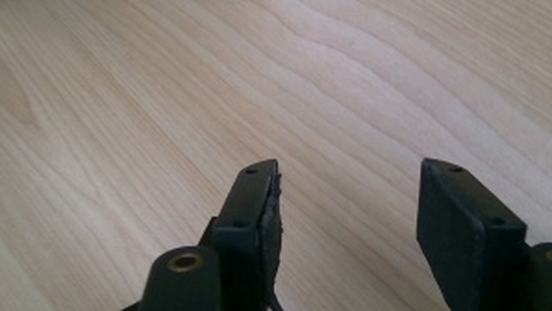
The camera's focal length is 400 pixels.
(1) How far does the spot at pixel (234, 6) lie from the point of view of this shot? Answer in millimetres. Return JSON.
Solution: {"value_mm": 185}
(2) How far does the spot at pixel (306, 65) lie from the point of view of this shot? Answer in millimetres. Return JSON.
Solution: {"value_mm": 167}
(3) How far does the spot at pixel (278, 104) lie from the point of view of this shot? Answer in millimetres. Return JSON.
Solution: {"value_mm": 164}
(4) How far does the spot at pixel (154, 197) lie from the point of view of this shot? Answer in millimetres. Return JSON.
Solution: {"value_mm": 163}
